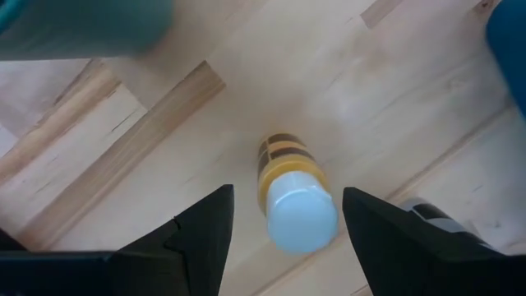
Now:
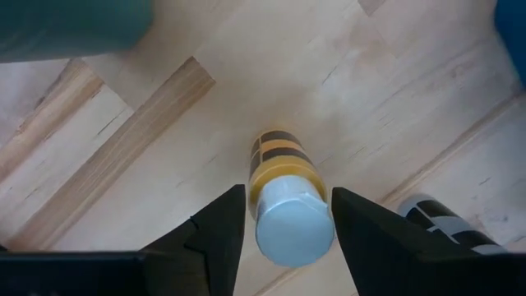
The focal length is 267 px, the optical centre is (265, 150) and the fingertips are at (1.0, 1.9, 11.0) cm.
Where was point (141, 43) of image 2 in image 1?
[158, 47]
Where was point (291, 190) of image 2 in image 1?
[299, 183]
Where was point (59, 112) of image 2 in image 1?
[76, 109]
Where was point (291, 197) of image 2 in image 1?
[299, 188]
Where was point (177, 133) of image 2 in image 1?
[186, 132]
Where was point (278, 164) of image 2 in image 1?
[286, 162]
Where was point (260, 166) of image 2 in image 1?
[269, 163]
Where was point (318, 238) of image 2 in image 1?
[323, 224]
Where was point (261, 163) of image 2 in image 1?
[270, 161]
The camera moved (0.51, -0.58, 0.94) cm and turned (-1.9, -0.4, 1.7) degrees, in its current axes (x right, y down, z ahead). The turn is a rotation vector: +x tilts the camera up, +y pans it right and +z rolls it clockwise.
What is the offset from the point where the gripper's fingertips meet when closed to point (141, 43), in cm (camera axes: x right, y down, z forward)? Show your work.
In image 1: (158, 47)
Lens distortion: small
With the camera's turn undone = (158, 47) rotated by (1.9, 0.4, -1.7) degrees = (156, 40)
Disparity in x = 156 - 141 = 15 px
Pixels from centre = 156 - 265 = -109 px
Depth = (focal length × move right - pixels from centre × move ahead) / disparity = (267 × 0.51 - (-109) × 0.94) / 15 = (136.17 - (-102.46)) / 15 = 238.63 / 15 = 15.9 cm
Right of the camera = (x - centre x) × depth / focal length = (141 - 265) × 15.9 / 267 = -7.4 cm
Down from the camera = (y - centre y) × depth / focal length = (43 - 150) × 15.9 / 267 = -6.4 cm
From the fingertips = (right, down, depth) - fingertips = (-7.4, -6.4, 15.9) - (1.0, 1.9, 11.0) = (-8.4, -8.3, 4.9) cm
Between the fingers? no
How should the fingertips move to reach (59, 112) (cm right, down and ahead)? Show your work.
In image 1: (76, 109)
Lens distortion: small
With the camera's turn undone = (76, 109) rotated by (1.9, 0.4, -1.7) degrees = (77, 106)
Disparity in x = 77 - 59 = 18 px
Pixels from centre = 77 - 265 = -188 px
Depth = (focal length × move right - pixels from centre × move ahead) / disparity = (267 × 0.51 - (-188) × 0.94) / 18 = (136.17 - (-176.72)) / 18 = 312.89 / 18 = 17.4 cm
Right of the camera ≈ -13.6 cm
Down from the camera ≈ -2.5 cm
From the fingertips = (right, down, depth) - fingertips = (-13.6, -2.5, 17.4) - (1.0, 1.9, 11.0) = (-14.6, -4.4, 6.4) cm
Between the fingers? no
